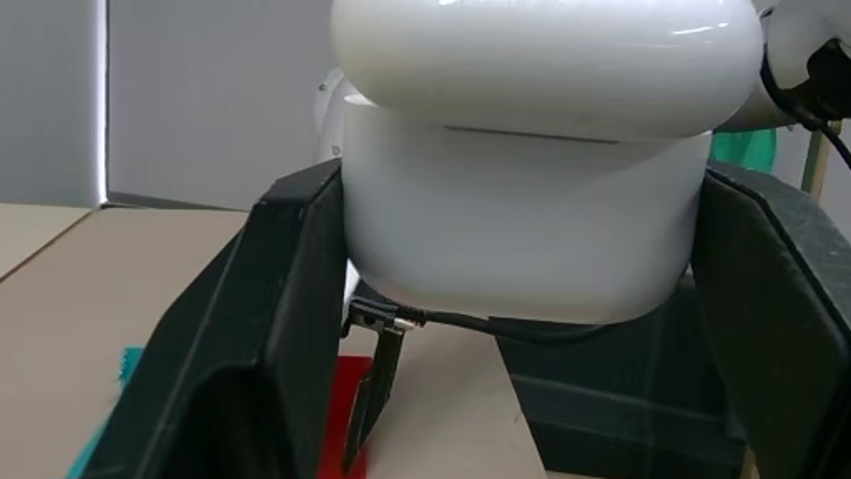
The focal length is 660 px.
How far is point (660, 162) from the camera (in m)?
0.086
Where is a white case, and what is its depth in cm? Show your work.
Position in the image: (524, 145)
Edges: (343, 119), (709, 151)
Span in the image = sqrt((709 - 343)**2 + (151 - 119)**2) = 367 px
True span ~ 5.0 cm
Distance from the camera = focal length * true span / span in the image = 660 * 5.0 / 367 = 9.0 cm
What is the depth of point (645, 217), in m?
0.089
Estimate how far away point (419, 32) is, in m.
0.074
